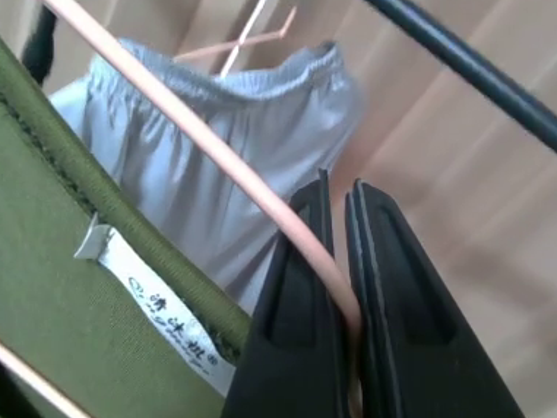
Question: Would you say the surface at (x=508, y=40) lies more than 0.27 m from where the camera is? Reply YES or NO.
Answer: YES.

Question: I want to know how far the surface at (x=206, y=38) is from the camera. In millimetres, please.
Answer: 726

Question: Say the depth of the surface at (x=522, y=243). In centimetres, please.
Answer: 69.1

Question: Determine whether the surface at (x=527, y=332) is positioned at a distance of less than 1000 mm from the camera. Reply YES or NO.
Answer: YES.

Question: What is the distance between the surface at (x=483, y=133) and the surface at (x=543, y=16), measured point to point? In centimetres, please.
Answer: 15.9

